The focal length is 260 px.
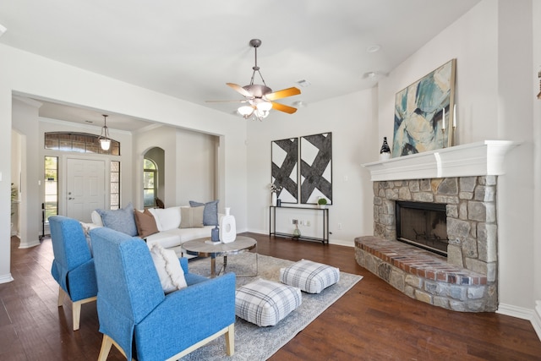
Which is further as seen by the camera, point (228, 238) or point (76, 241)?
point (228, 238)

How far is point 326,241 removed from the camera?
5285 millimetres

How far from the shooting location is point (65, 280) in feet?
7.29

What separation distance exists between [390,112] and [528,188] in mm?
2217

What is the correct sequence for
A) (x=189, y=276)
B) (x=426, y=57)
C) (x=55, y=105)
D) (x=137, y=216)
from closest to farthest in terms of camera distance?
(x=189, y=276) < (x=426, y=57) < (x=137, y=216) < (x=55, y=105)

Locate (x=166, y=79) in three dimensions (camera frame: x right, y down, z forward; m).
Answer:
(-1.67, -1.64, 4.25)

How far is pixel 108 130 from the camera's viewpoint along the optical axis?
7430mm

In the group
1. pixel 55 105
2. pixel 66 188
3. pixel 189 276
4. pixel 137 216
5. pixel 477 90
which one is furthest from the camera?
pixel 66 188

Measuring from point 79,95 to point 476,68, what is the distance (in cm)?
501

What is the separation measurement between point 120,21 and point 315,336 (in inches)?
141

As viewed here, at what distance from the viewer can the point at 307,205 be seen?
562cm

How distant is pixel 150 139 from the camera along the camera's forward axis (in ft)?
23.9

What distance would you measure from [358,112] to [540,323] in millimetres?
3782

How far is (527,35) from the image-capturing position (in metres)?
2.28

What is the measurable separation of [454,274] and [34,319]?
12.7 ft

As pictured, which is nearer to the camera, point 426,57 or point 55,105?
point 426,57

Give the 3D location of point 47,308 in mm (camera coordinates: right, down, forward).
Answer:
(-2177, 1247, 2572)

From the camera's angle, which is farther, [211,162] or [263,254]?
[211,162]

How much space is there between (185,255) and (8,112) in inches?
115

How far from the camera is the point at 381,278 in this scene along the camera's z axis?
10.7 ft

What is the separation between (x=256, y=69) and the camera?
3.47 meters

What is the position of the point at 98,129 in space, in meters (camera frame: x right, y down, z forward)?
(-4.71, -1.39, 7.21)

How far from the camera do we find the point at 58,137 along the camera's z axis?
672cm
